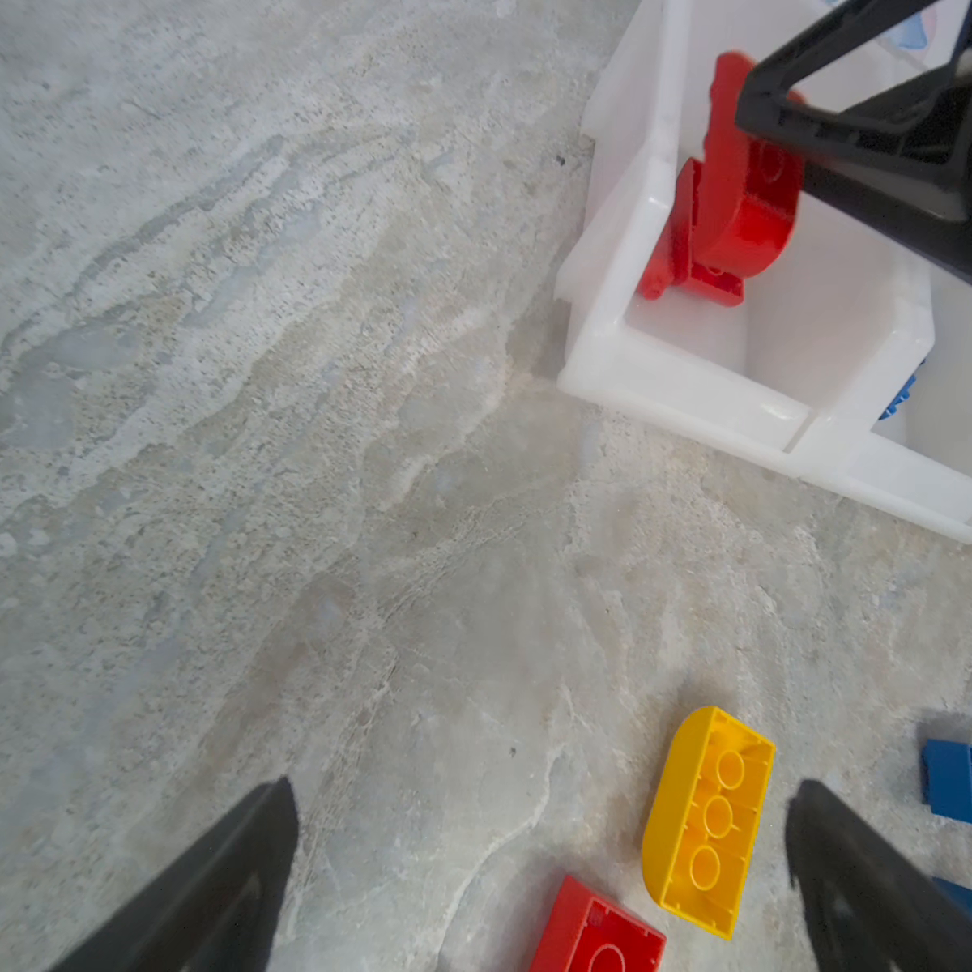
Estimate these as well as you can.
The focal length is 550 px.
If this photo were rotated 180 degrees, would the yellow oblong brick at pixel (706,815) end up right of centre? No.
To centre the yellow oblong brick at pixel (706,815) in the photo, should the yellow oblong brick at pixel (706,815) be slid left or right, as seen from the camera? Left.
